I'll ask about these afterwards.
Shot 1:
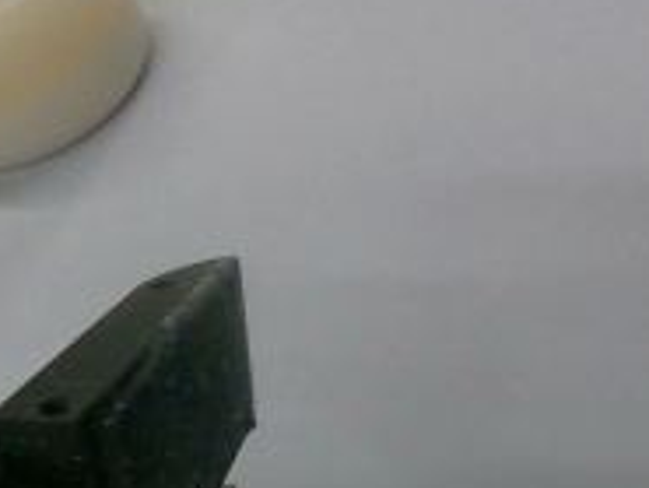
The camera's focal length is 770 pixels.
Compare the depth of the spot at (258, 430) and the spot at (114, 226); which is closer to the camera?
The spot at (258, 430) is in front.
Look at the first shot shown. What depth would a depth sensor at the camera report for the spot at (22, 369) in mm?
Maybe 162 mm.
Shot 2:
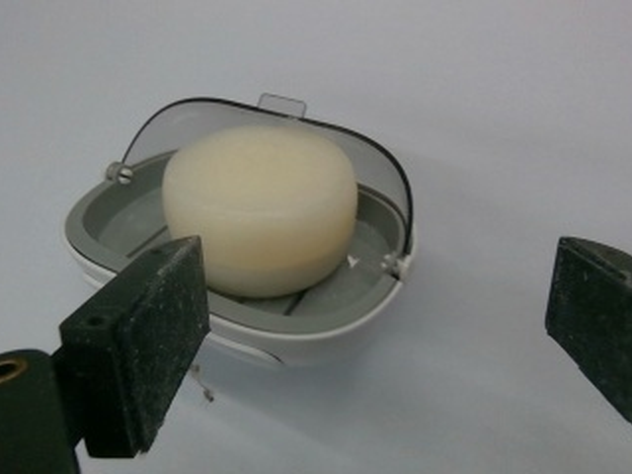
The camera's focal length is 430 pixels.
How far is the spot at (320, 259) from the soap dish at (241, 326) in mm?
I get 34 mm.
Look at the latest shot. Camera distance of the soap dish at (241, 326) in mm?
Approximately 141 mm.
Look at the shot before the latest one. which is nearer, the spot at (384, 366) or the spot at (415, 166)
The nearer one is the spot at (384, 366).
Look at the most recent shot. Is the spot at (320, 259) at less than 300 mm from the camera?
Yes
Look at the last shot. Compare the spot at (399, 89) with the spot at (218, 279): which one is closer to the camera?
The spot at (218, 279), by the look of it.
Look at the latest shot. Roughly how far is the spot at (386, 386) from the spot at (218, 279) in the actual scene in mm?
I get 78 mm.
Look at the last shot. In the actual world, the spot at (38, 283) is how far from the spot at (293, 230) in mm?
About 165 mm.
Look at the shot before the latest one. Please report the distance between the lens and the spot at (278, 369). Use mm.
The spot at (278, 369) sits about 142 mm away.
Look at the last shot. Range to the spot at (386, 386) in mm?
Approximately 168 mm.
